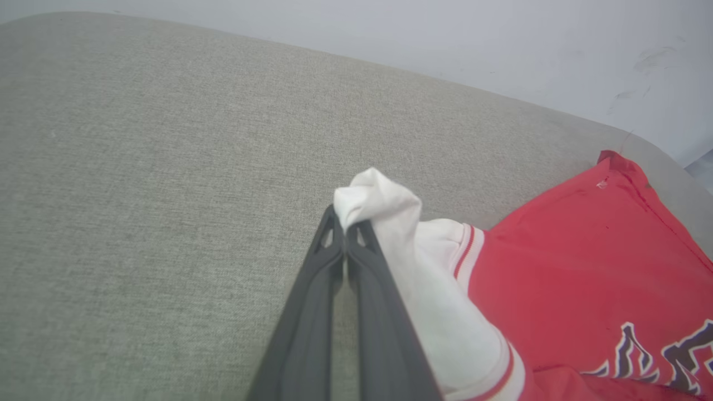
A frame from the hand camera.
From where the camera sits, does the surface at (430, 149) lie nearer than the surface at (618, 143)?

yes

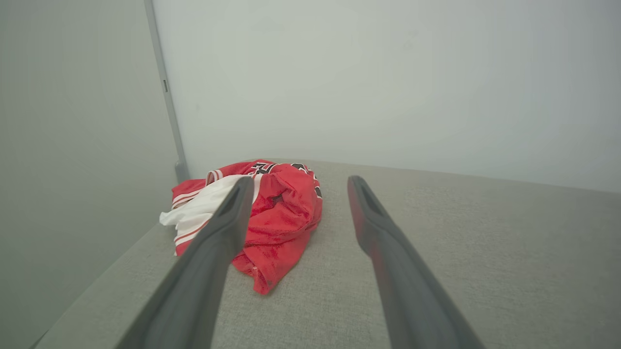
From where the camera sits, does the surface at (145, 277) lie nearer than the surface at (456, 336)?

no

